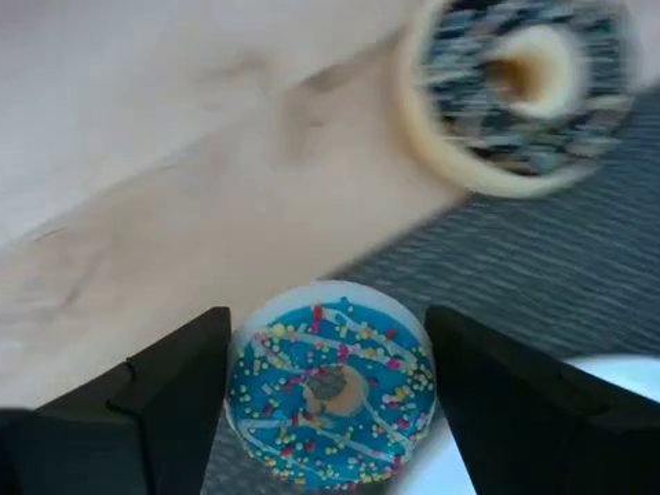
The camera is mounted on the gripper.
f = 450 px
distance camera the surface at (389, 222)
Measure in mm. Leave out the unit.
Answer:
180
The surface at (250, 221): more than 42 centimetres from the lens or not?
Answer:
No
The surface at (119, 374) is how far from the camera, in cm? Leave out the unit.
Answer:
6.8
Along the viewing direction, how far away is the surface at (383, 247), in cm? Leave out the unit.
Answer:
18.0
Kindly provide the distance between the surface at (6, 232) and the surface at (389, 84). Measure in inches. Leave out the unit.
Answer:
6.1
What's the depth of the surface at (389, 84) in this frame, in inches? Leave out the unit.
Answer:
6.9
